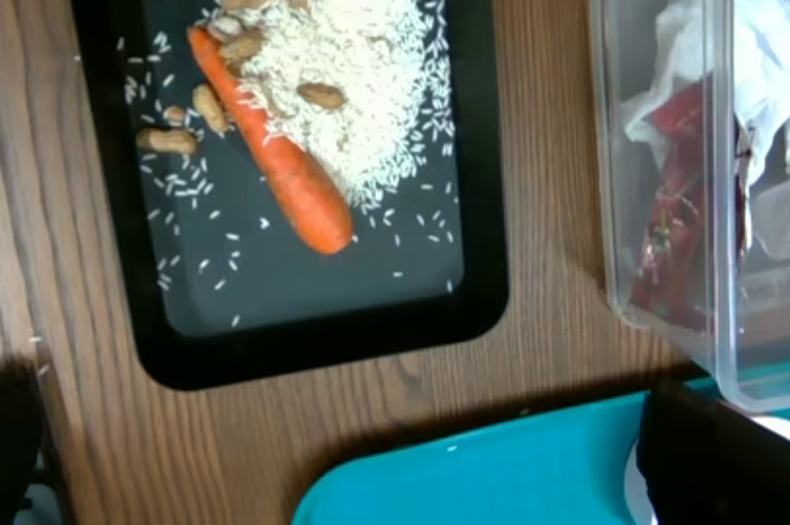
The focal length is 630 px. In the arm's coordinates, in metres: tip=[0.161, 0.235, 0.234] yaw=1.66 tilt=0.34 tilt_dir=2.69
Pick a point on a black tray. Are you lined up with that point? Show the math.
Black tray: at (308, 310)
Where the gripper would land: (258, 173)
Error right in the picture ≈ 0.026 m
Error up in the picture ≈ -0.077 m
Picture right, in the arm's axes = (cos(yaw), sin(yaw)) = (cos(1.66), sin(1.66)) = (-0.089, 0.996)
Picture up, in the arm's axes = (-sin(yaw), cos(yaw)) = (-0.996, -0.089)
Move = error right × picture right + error up × picture up = 0.026 × (-0.089, 0.996) + (-0.077) × (-0.996, -0.089) = (0.074, 0.033) m
Target = tip + move = (0.161, 0.235) + (0.074, 0.033) = (0.235, 0.268) m
Distance to move = √(0.074² + 0.033²) = 0.081 m
Lined up (within 0.02 m)? 0.081 ≥ 0.02, so no
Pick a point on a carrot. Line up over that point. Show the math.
Carrot: at (304, 189)
Where the gripper would land: (258, 173)
Error right in the picture ≈ 0.022 m
Error up in the picture ≈ -0.006 m
Picture right, in the arm's axes = (cos(yaw), sin(yaw)) = (cos(1.66), sin(1.66)) = (-0.089, 0.996)
Picture up, in the arm's axes = (-sin(yaw), cos(yaw)) = (-0.996, -0.089)
Move = error right × picture right + error up × picture up = 0.022 × (-0.089, 0.996) + (-0.006) × (-0.996, -0.089) = (0.004, 0.022) m
Target = tip + move = (0.161, 0.235) + (0.004, 0.022) = (0.165, 0.257) m
Distance to move = √(0.004² + 0.022²) = 0.022 m
Lined up already (within 0.02 m)? 0.022 ≥ 0.02, so no
